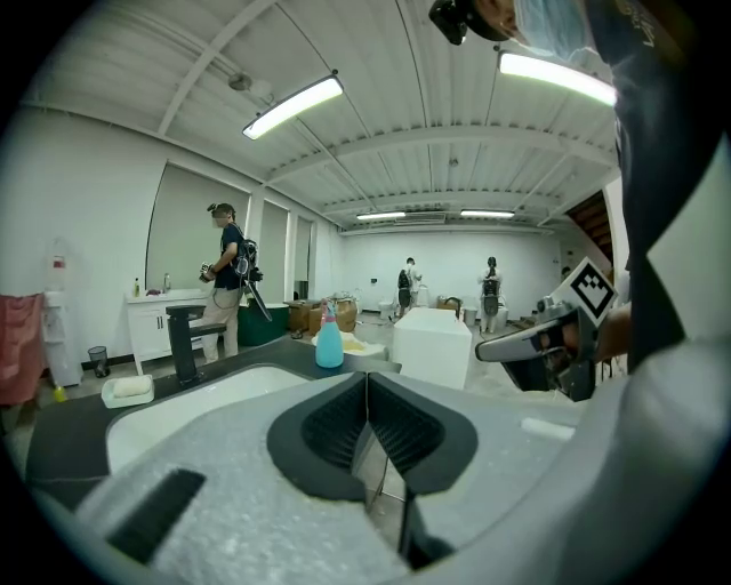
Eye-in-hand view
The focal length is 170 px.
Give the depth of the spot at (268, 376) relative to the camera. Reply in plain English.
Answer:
That's 0.39 meters.
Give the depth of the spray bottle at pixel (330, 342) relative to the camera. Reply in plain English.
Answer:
That's 0.47 meters.
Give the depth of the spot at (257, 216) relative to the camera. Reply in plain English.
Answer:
That's 2.70 meters.
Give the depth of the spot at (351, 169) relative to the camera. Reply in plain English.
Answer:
That's 2.63 meters.
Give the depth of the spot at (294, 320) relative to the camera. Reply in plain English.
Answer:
That's 2.99 meters.
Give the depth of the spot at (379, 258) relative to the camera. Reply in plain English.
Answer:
That's 5.06 meters.
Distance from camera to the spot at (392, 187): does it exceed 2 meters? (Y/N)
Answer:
Y.
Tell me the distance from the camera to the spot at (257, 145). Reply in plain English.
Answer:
Somewhere near 1.81 meters.
